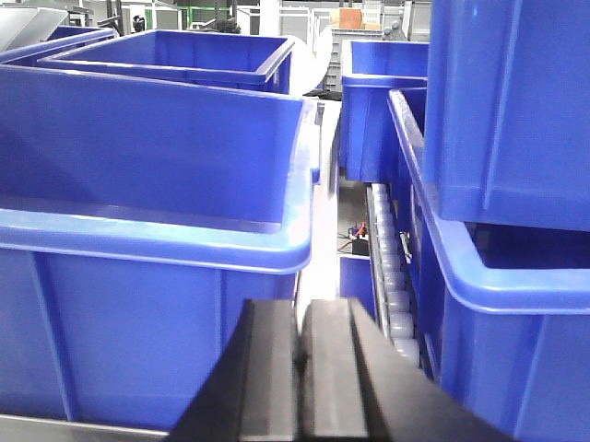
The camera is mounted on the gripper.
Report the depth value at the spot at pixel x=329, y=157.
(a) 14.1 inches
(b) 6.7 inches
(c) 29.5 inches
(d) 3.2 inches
c
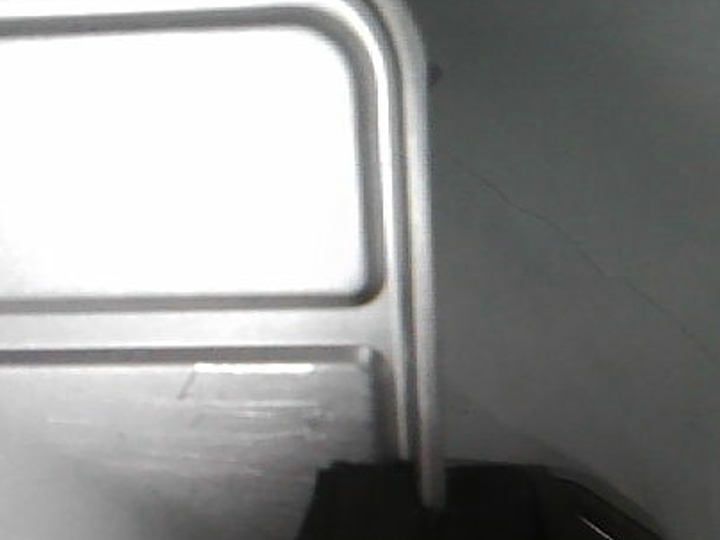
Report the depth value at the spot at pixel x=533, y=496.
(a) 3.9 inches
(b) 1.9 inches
a
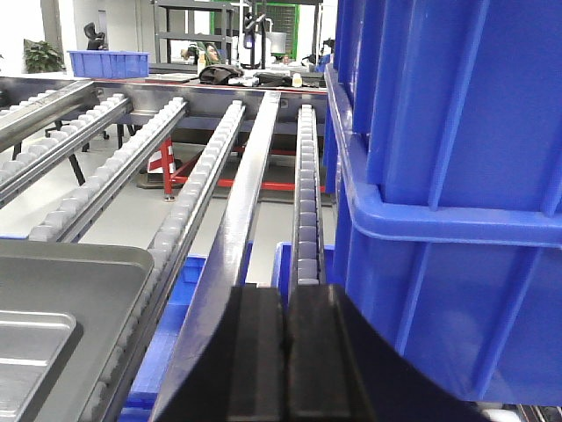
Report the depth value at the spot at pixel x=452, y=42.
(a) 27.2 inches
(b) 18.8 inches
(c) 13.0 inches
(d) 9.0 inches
d
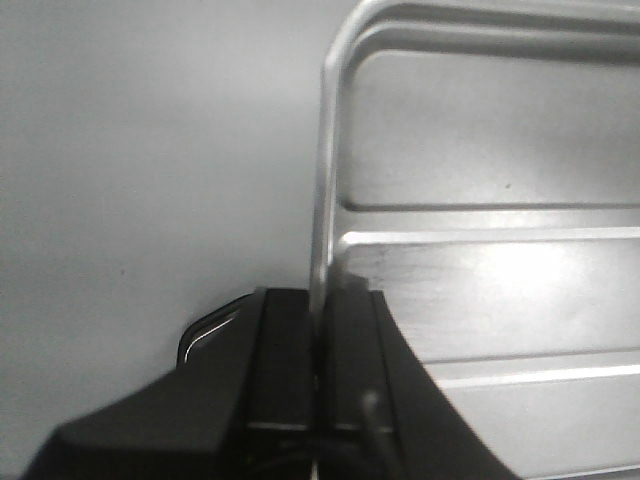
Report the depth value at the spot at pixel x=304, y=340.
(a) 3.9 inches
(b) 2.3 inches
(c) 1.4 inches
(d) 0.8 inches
a
